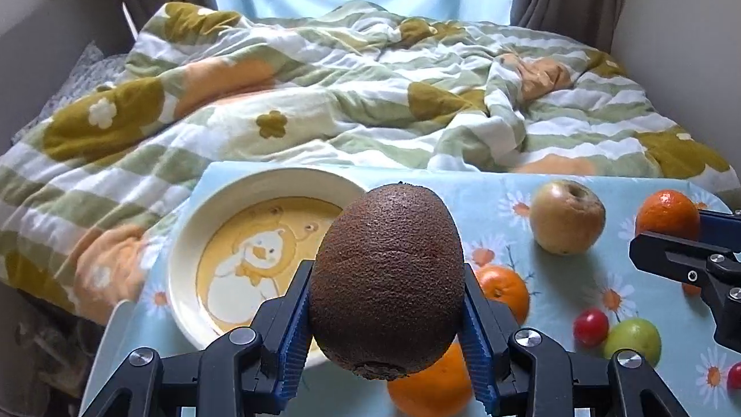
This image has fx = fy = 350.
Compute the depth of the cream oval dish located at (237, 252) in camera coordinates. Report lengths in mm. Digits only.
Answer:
299
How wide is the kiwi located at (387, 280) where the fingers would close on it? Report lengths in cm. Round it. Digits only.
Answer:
5
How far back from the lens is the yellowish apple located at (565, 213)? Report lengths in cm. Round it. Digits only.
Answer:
27
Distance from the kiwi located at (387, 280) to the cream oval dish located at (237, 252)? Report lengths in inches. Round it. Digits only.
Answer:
10
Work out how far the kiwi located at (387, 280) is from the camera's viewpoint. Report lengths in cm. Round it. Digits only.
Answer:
9
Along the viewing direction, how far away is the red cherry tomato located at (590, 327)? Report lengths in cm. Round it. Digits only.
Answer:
23
